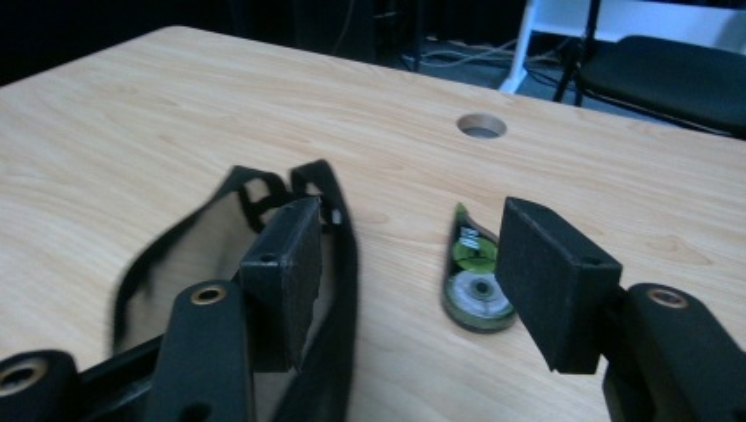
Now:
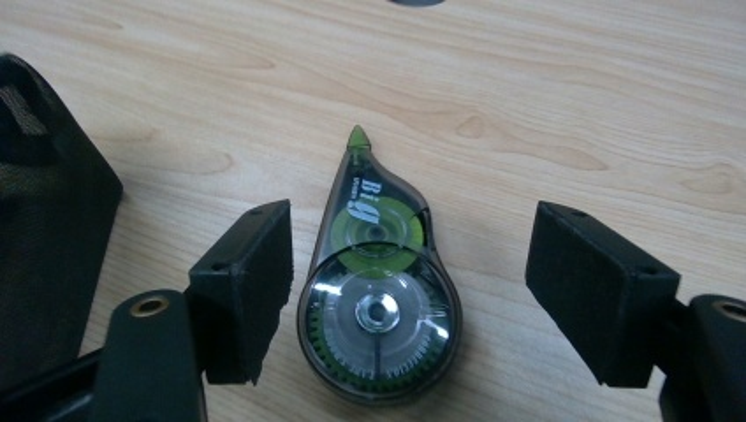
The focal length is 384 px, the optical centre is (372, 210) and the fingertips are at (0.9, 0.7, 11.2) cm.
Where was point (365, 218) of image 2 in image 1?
[471, 246]
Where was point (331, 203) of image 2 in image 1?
[449, 240]
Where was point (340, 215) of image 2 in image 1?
[456, 244]
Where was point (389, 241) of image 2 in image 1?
[484, 257]
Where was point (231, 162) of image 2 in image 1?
[387, 218]
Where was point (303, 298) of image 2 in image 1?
[442, 281]
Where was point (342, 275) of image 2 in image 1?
[461, 271]
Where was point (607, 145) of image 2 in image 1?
[603, 222]
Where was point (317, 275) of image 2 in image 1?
[448, 272]
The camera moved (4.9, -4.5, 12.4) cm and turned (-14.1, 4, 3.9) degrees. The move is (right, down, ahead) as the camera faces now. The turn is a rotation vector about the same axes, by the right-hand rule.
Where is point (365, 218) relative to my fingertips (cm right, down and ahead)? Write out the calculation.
In image 1: (471, 246)
Lens distortion: small
With the camera's turn undone = (471, 246) rotated by (14.1, -4, -3.9) degrees = (443, 145)
Shift in x = 443 − 365 = 78 px
Pixels from centre = 443 − 372 = 71 px
Depth = (focal length × move right − pixels from centre × move ahead) ÷ shift = (384 × 4.9 − 71 × 12.4) ÷ 78 = (1881.6 − 880.4) ÷ 78 = 1001.2 ÷ 78 = 12.8 cm
Right of the camera = (x − centre x) × depth ÷ focal length = (365 − 372) × 12.8 ÷ 384 = -0.2 cm
Down from the camera = (y − centre y) × depth ÷ focal length = (218 − 210) × 12.8 ÷ 384 = 0.3 cm
From the fingertips = (right, down, depth) − fingertips = (-0.2, 0.3, 12.8) − (0.9, 0.7, 11.2) = (-1.1, -0.4, 1.6) cm
Would closing now pinch that exact spot? no
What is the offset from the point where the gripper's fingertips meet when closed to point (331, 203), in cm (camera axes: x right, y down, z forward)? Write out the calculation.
In image 1: (449, 240)
Lens distortion: small
With the camera's turn undone = (449, 240) rotated by (14.1, -4, -3.9) degrees = (421, 141)
Shift in x = 421 − 331 = 90 px
Pixels from centre = 421 − 372 = 49 px
Depth = (focal length × move right − pixels from centre × move ahead) ÷ shift = (384 × 4.9 − 49 × 12.4) ÷ 90 = (1881.6 − 607.6) ÷ 90 = 1274 ÷ 90 = 14.2 cm
Right of the camera = (x − centre x) × depth ÷ focal length = (331 − 372) × 14.2 ÷ 384 = -1.5 cm
Down from the camera = (y − centre y) × depth ÷ focal length = (203 − 210) × 14.2 ÷ 384 = -0.3 cm
From the fingertips = (right, down, depth) − fingertips = (-1.5, -0.3, 14.2) − (0.9, 0.7, 11.2) = (-2.4, -1.0, 3.0) cm
Would closing now pinch that exact spot? no
